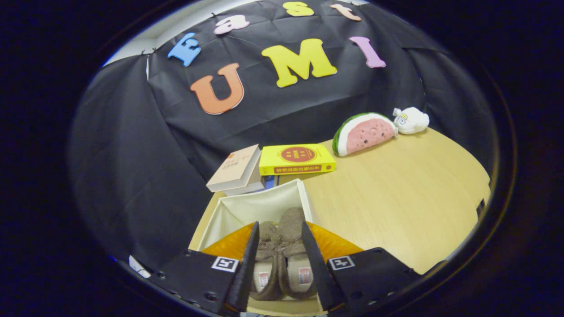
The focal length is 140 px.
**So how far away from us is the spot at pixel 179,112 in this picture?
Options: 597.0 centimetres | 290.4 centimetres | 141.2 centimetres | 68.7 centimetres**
68.7 centimetres

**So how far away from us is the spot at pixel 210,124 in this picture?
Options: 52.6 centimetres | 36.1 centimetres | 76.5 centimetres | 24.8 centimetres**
76.5 centimetres

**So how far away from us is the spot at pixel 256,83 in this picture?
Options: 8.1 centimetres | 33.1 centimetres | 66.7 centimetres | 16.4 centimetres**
66.7 centimetres

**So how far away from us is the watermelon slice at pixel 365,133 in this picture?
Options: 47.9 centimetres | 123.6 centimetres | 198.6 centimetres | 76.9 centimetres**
47.9 centimetres

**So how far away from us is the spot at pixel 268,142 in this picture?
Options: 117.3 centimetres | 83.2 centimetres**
83.2 centimetres

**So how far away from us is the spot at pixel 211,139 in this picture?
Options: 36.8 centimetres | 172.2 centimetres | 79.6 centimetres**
79.6 centimetres

